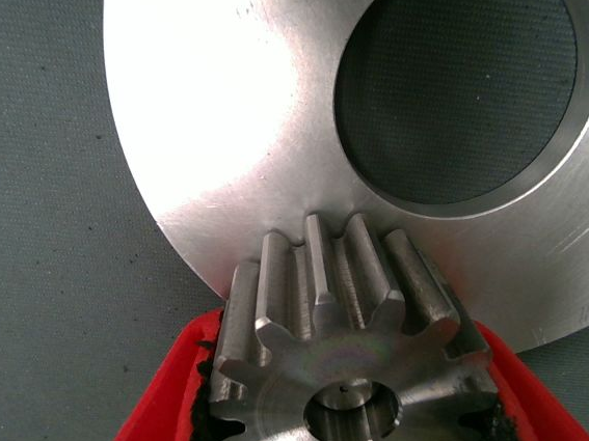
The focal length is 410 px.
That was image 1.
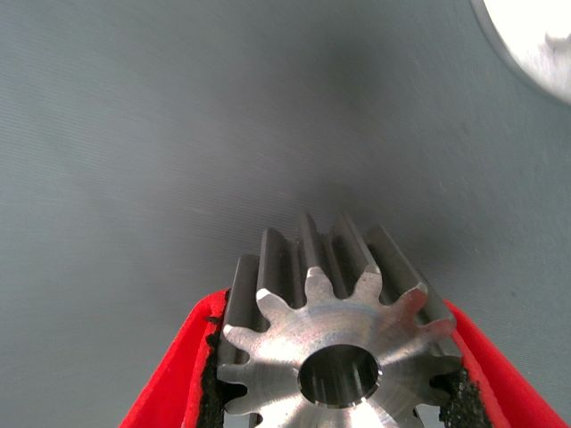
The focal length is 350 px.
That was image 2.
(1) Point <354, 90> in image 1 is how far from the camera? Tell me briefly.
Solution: Somewhere near 8.5 centimetres.
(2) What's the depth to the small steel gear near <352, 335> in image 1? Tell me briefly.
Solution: The depth is 6.4 centimetres.
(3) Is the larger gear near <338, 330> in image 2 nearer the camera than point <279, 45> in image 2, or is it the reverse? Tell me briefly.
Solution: The larger gear near <338, 330> in image 2 is nearer.
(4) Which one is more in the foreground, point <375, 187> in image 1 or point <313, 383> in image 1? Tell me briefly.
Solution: Point <313, 383> in image 1 is closest.
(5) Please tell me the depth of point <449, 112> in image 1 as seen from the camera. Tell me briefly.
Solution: About 8.8 centimetres.
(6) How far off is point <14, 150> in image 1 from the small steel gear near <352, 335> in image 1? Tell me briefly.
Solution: They're about 8.5 centimetres apart.
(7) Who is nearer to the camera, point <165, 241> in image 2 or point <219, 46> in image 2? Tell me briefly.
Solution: Point <219, 46> in image 2 is closest.
